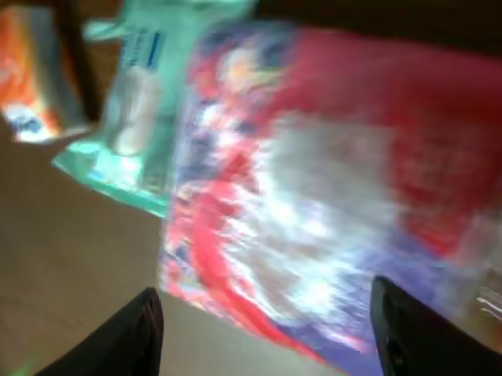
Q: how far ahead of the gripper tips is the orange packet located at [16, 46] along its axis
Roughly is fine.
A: Approximately 12 cm
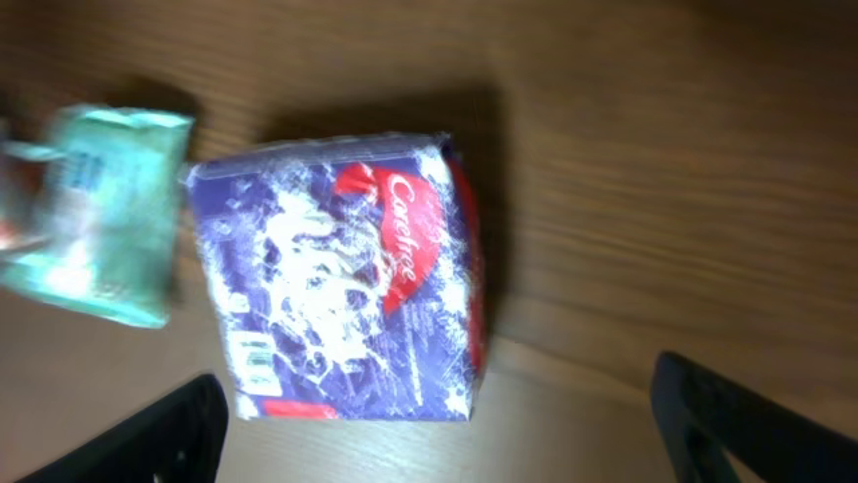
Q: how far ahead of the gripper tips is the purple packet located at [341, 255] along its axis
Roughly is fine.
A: Approximately 9 cm
